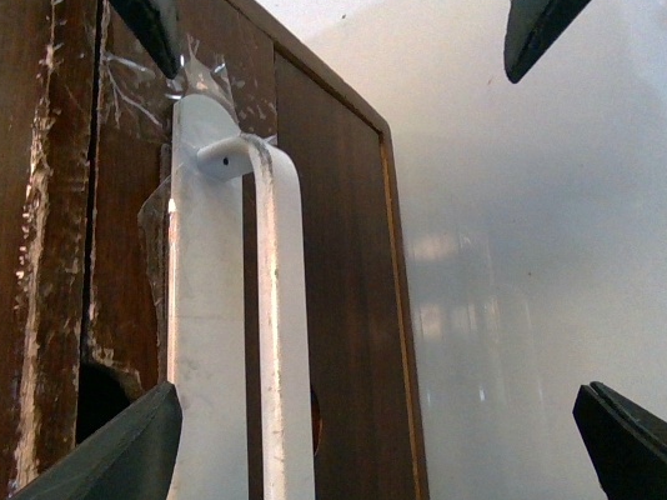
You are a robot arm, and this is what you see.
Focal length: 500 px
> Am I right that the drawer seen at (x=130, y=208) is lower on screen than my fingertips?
No.
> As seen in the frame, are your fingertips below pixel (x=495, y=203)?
Yes.
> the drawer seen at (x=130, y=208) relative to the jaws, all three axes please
2.5 inches left, 0.8 inches up and 2.0 inches forward, gripper frame.
